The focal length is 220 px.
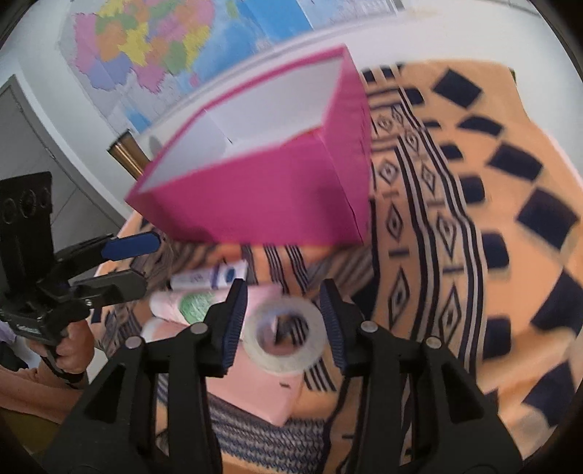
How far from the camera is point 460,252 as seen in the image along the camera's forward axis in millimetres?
123

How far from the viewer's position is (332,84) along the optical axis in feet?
0.884

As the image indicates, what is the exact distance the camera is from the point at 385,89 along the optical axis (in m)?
0.251

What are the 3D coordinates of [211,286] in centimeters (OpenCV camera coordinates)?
(-6.9, 5.5, 20.6)

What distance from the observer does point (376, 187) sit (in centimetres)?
20.1

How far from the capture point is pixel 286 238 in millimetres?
199

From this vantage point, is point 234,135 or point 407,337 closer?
point 407,337

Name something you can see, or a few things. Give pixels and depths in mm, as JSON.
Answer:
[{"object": "orange patterned blanket", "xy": [455, 218], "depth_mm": 136}, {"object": "tape roll", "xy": [285, 341], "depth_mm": 152}]

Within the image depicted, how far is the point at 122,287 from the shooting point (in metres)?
0.102

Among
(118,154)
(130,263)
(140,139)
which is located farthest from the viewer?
(140,139)

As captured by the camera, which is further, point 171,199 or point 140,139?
point 140,139

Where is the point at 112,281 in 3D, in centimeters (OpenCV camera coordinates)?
(-9.8, 3.0, 10.0)

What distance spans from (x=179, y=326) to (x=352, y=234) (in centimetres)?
17.2

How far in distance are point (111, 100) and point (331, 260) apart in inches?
31.40

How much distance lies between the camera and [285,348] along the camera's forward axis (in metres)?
0.145

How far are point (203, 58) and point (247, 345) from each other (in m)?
0.475

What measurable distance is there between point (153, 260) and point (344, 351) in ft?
1.124

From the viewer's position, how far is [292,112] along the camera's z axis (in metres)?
0.335
